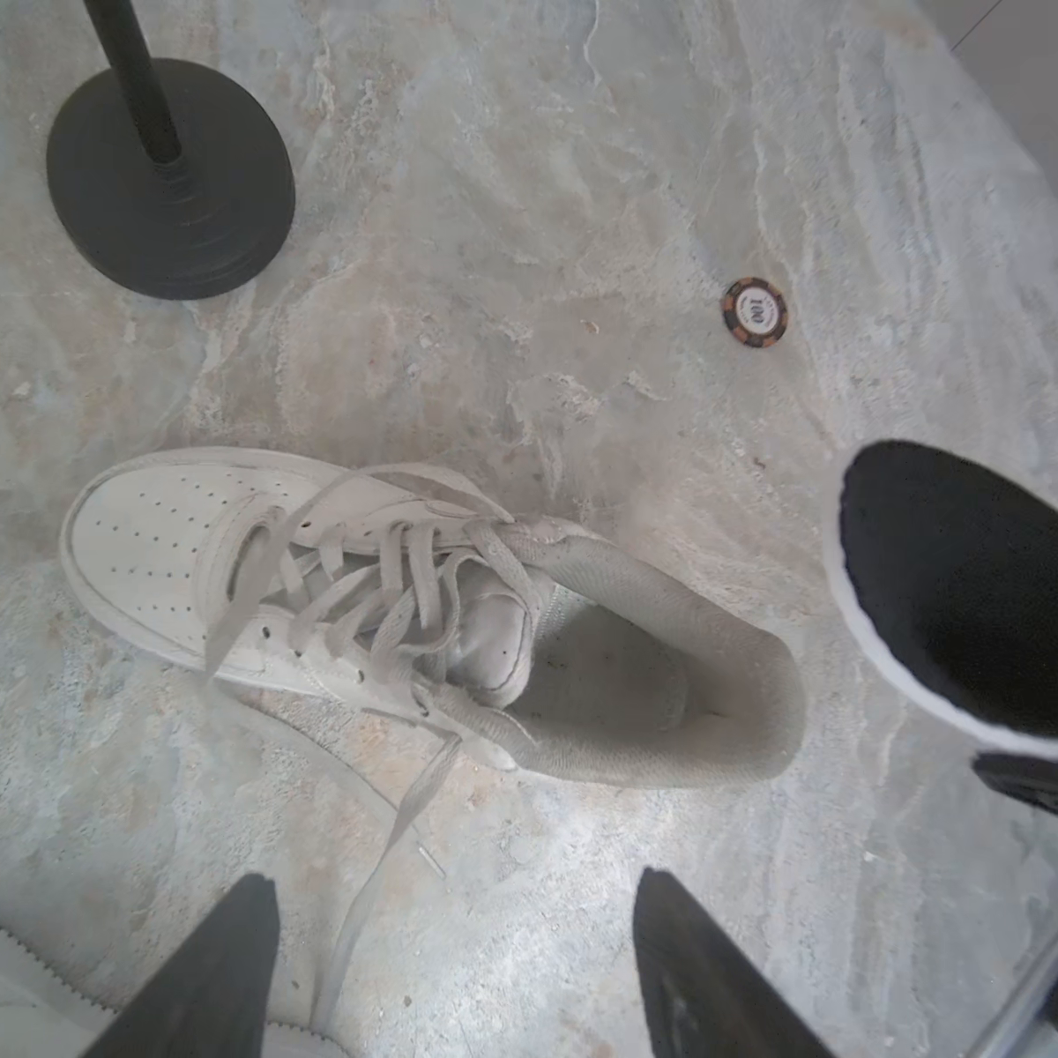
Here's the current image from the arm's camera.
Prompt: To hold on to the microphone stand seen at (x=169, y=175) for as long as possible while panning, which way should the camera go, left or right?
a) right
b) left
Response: b

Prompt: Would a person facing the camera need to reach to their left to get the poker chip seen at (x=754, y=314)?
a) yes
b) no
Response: a

